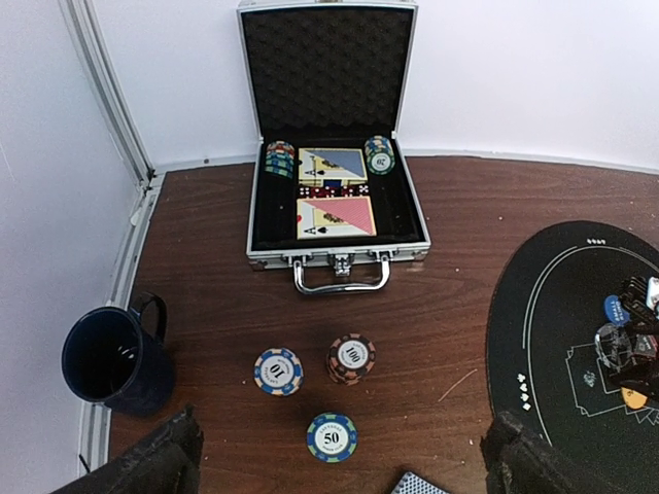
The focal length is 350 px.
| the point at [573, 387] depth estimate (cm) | 31.0 |
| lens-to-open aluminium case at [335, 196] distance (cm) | 43.7 |
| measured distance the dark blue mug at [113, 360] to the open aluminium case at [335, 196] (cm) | 32.8 |
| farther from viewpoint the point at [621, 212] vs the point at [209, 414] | point at [621, 212] |
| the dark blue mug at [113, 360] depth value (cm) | 30.2 |
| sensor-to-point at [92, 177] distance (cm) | 38.9 |
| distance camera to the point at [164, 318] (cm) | 31.8 |
